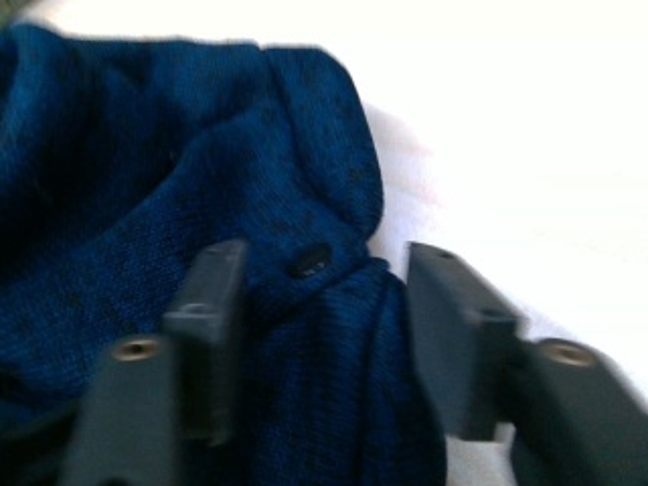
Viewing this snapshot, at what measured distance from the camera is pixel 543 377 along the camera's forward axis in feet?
0.215

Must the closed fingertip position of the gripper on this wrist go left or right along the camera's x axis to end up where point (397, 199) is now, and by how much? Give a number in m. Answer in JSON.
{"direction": "right", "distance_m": 0.028}

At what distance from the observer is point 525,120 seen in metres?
0.165

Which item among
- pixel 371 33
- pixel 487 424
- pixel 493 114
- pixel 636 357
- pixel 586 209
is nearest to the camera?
pixel 487 424

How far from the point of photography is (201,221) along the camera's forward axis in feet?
0.421

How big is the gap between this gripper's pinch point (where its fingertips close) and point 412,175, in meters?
0.068

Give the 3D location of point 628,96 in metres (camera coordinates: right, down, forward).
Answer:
(0.104, -0.051, 0.162)

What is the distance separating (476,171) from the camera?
15.9 centimetres

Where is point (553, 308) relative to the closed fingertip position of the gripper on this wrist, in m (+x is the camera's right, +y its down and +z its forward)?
(0.069, 0.013, 0.022)

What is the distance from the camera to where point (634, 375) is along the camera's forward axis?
124mm

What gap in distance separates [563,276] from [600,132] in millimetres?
55

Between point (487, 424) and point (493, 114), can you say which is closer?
point (487, 424)

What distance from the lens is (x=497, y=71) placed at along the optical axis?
0.581 feet

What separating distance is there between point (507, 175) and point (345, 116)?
5.9cm

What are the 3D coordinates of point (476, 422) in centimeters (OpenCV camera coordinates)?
(2.6, 3.0, 7.7)

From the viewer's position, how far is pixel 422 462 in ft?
0.314

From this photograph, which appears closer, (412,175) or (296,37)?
(412,175)

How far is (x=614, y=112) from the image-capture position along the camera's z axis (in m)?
0.160

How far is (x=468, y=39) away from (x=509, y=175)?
0.225 ft

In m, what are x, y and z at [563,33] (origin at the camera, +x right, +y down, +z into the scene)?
(0.092, -0.081, 0.180)

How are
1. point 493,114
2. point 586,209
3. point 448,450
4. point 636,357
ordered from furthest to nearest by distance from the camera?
point 493,114
point 586,209
point 636,357
point 448,450

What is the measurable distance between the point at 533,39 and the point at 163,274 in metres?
0.167

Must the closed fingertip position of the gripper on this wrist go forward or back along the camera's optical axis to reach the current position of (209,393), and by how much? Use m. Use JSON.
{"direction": "back", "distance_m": 0.041}

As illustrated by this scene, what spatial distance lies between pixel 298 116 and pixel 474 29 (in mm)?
90

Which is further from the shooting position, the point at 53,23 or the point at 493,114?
the point at 53,23

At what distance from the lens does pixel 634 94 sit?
162 mm

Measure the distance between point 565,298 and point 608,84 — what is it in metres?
0.084
